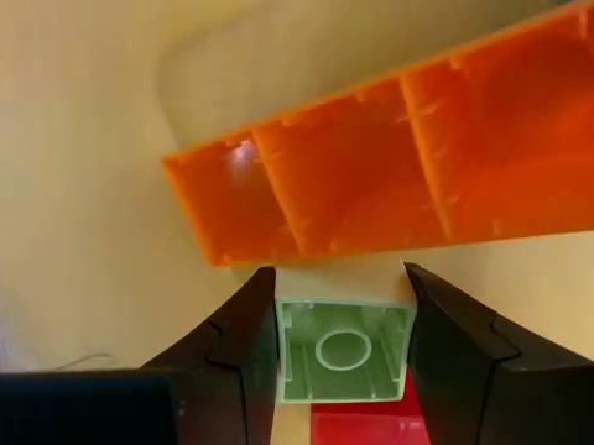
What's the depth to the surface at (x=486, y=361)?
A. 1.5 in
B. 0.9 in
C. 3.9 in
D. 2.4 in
D

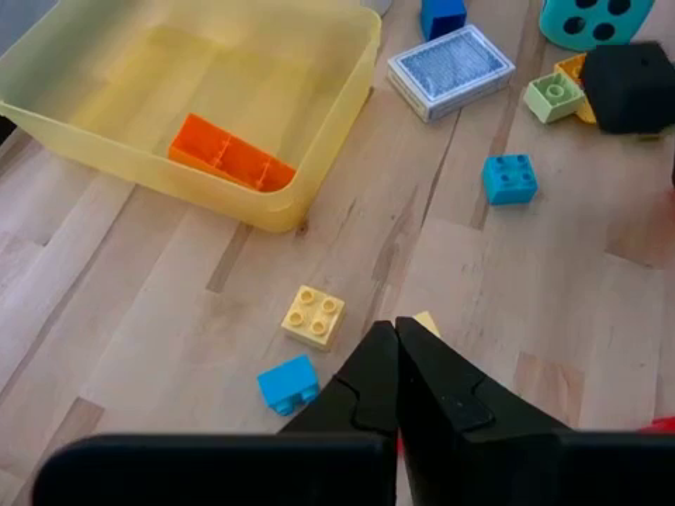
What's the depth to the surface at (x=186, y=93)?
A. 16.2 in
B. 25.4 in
A

